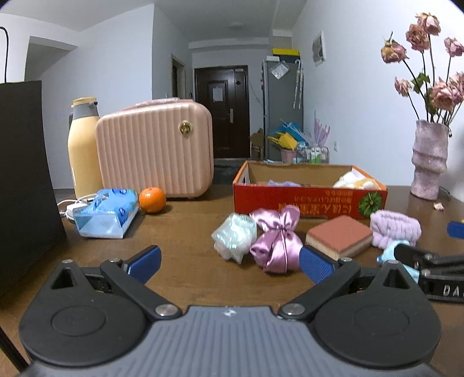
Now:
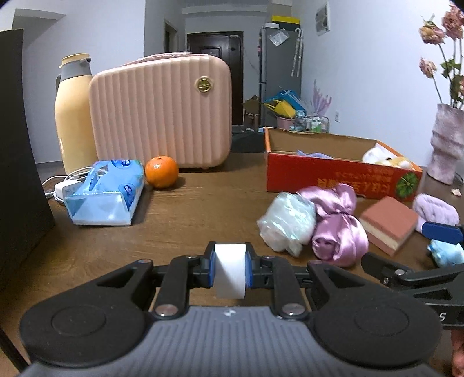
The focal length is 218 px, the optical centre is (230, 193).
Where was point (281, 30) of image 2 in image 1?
[281, 62]
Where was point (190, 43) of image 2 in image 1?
[198, 78]
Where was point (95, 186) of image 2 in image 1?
[97, 207]
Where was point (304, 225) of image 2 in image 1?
[241, 238]
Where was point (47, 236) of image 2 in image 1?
[59, 244]
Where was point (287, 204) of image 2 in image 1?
[231, 222]
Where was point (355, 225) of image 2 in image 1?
[290, 239]
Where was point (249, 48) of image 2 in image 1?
[254, 81]
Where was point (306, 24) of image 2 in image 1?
[305, 55]
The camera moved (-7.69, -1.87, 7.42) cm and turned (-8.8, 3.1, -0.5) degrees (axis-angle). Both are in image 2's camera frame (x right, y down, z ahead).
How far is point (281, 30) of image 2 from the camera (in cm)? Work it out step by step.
Same point in image 1: (281, 62)
Lens distortion: too large to triangulate
Depth by eye ≈ 225.7 cm
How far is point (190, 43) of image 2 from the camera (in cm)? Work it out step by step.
Same point in image 1: (198, 78)
Lens distortion: too large to triangulate
Depth by eye ≈ 377.8 cm
